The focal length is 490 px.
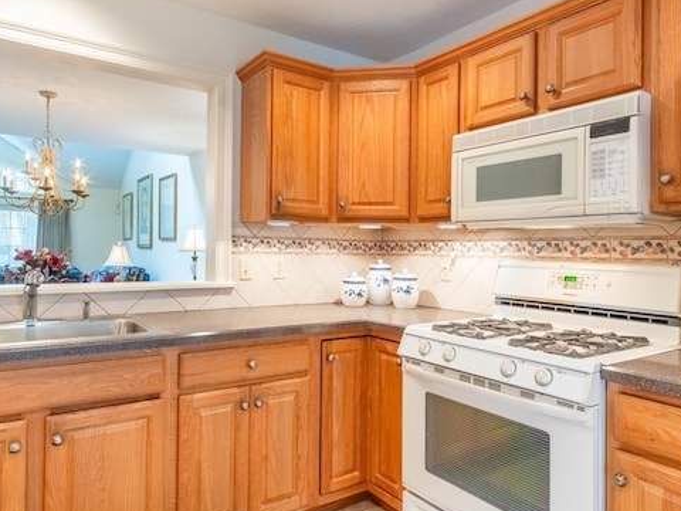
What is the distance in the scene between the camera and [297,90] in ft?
7.72

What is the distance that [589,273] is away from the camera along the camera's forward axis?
1955 millimetres

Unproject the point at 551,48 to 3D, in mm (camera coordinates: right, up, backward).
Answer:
(779, 765, -1832)

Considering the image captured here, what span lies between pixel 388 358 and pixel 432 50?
1745 mm

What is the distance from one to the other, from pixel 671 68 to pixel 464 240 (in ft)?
3.89

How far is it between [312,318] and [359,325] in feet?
0.68

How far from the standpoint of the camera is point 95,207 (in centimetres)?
877

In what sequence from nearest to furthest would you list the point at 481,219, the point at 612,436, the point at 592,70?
the point at 612,436 < the point at 592,70 < the point at 481,219

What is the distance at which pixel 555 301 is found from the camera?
2050 millimetres

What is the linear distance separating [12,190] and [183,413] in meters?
4.09

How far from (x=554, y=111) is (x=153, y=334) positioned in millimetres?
1640

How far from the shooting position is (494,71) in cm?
203

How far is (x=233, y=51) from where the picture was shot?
8.06ft

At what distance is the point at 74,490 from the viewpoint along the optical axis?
5.14 feet

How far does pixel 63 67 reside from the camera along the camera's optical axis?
3101 millimetres

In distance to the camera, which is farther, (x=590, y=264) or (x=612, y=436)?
(x=590, y=264)

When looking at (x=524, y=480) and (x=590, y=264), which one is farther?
(x=590, y=264)

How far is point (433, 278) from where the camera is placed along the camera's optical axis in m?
2.68

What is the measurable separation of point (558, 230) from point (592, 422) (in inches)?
39.9

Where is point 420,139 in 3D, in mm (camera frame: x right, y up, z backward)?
(385, 558, -2379)

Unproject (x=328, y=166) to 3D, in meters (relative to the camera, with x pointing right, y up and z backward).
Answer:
(-0.06, 0.45, -2.47)

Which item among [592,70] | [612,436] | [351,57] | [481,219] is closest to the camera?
[612,436]
